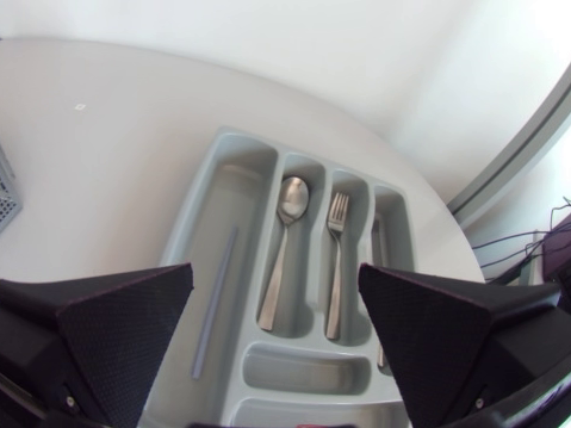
(1) Please report the distance between the lens and point x=429, y=364. In inches, please.
Solution: about 2.3 inches
(2) Is it the case that point x=278, y=239 is closer to the camera than point x=104, y=305? (yes/no)
Solution: no
(3) Let me know the depth of point x=309, y=260. In inches, please.
Solution: about 11.9 inches
(4) point x=264, y=413 or point x=433, y=68 nearer to camera
Solution: point x=264, y=413
